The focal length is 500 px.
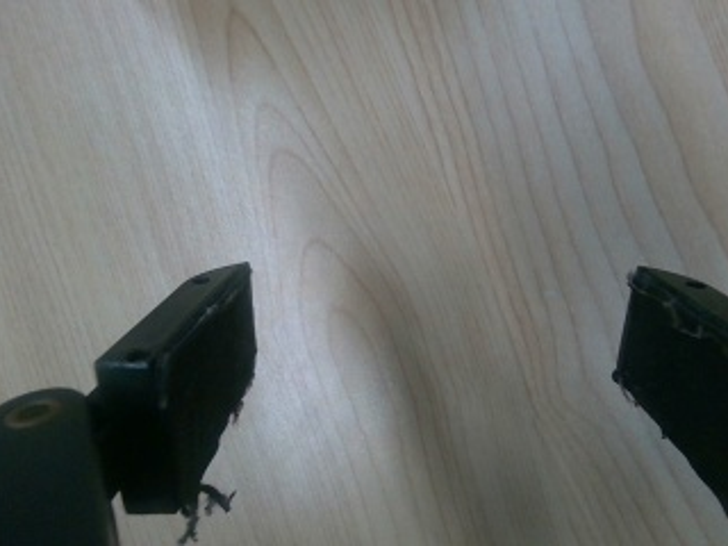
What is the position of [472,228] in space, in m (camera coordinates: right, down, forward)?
(0.032, -0.013, 0.146)

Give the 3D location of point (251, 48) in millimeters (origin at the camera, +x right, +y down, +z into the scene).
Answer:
(-34, -69, 153)

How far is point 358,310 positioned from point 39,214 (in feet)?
0.34

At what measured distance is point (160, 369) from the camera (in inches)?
2.56

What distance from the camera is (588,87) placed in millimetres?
143

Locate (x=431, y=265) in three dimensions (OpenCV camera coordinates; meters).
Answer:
(0.020, -0.002, 0.147)

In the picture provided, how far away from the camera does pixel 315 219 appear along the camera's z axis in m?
0.15

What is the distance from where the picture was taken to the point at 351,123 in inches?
5.90

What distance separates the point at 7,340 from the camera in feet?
0.52

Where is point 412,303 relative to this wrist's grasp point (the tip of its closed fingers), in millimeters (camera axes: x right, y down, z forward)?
(0, 3, 35)

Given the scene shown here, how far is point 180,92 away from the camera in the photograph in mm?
155

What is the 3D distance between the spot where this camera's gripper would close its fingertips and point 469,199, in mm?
48

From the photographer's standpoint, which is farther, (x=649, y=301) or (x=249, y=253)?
(x=249, y=253)

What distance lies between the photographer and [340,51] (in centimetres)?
15.0

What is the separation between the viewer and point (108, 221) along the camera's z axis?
0.16 metres

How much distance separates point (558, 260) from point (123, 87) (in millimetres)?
143

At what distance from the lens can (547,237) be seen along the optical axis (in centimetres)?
14.4

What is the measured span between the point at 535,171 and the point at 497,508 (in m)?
0.10

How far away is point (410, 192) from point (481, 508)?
0.316ft

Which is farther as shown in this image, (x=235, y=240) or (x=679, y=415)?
(x=235, y=240)

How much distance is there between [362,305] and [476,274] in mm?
35

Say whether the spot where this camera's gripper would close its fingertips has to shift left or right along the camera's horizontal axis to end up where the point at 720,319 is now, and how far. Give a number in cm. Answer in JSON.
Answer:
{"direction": "right", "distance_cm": 4.0}

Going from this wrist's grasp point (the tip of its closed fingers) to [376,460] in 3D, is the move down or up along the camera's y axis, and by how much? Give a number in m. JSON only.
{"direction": "down", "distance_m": 0.050}

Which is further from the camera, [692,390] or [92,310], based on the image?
[92,310]
